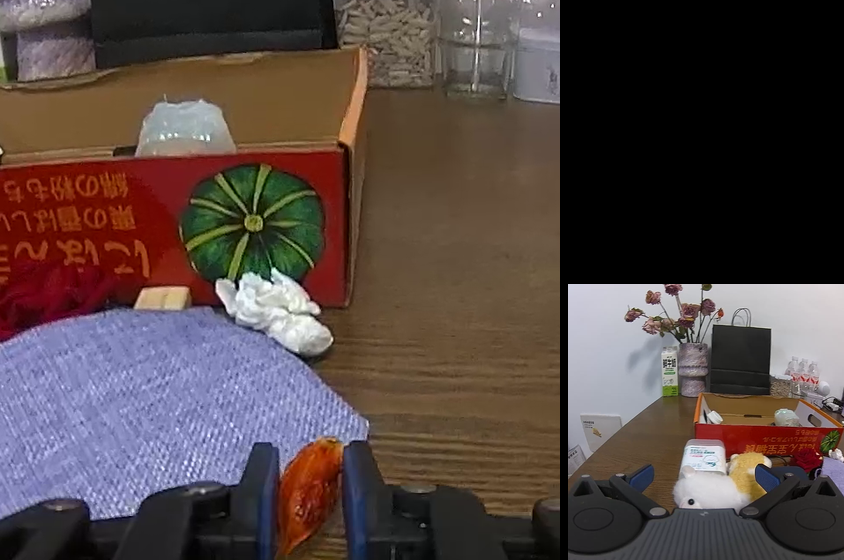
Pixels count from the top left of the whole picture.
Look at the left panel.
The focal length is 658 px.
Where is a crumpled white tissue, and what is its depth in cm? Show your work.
Location: (278, 315)
Opposite edges: (224, 280), (333, 337)
Size in the image = sqrt((333 - 224)^2 + (337 - 280)^2) = 123 px
Physical size ≈ 4.9 cm
Distance from the camera = focal length * physical size / size in the image = 658 * 4.9 / 123 = 26.2 cm
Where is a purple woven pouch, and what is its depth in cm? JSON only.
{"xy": [116, 416], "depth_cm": 20.1}
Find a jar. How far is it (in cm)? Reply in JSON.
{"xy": [385, 28], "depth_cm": 62.2}
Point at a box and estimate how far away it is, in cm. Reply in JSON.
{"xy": [45, 231], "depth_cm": 27.8}
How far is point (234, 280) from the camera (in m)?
0.282
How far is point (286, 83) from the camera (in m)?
0.461
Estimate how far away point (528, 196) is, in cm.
39.1
